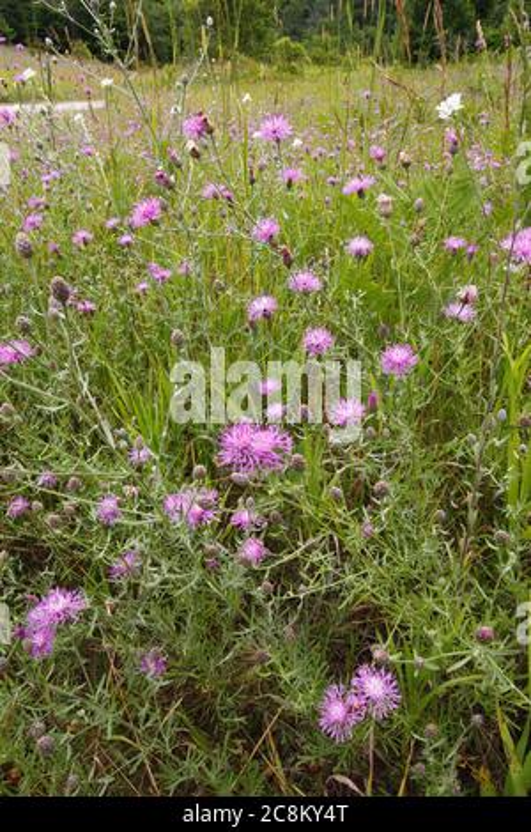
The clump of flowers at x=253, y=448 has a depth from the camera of 84.9 cm.
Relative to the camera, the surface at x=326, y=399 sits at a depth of 93.3 cm.
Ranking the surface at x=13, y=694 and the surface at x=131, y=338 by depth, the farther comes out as the surface at x=131, y=338.
